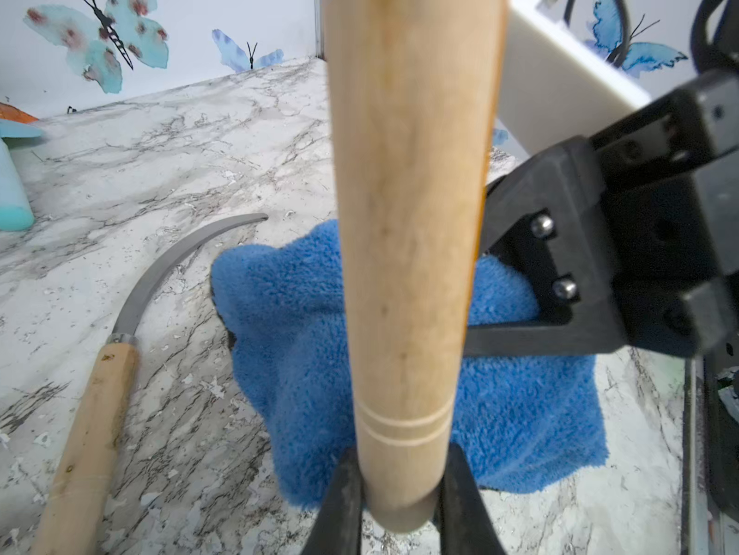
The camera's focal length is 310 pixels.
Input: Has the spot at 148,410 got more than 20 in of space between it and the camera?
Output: nope
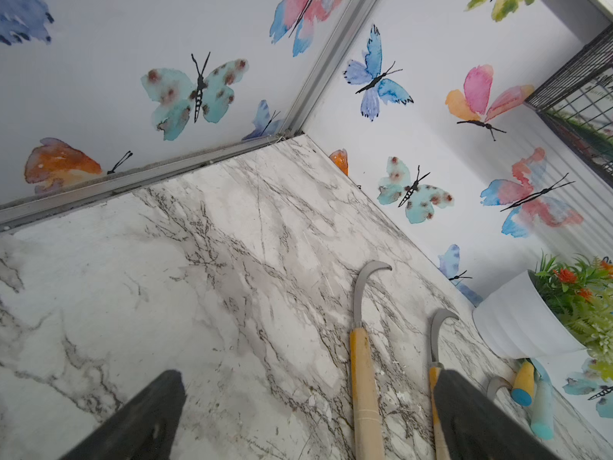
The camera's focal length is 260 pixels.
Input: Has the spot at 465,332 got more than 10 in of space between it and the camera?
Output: yep
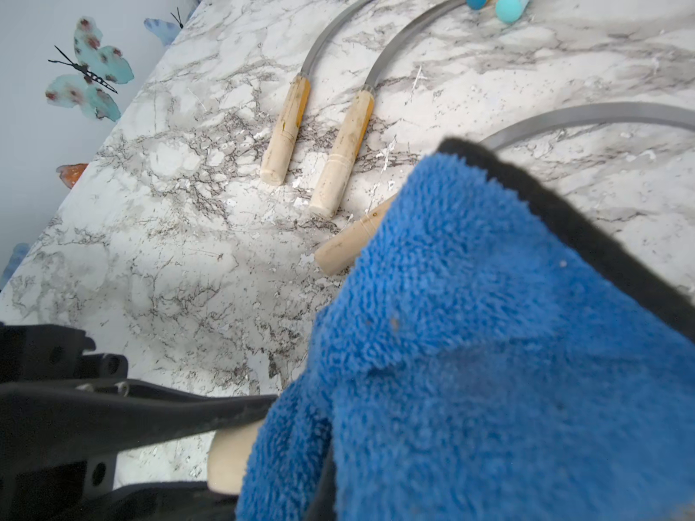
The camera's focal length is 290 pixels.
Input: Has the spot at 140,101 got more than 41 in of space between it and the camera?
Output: nope
